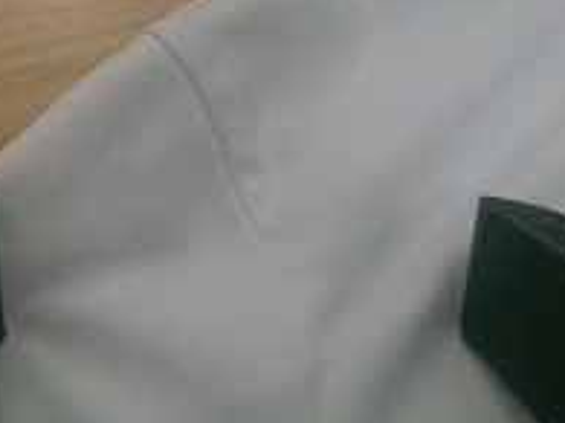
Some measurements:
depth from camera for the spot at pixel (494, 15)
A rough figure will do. 14 cm
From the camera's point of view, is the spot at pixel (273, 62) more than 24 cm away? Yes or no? no
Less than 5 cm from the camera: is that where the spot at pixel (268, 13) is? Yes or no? no
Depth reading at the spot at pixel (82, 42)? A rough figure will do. 13 cm
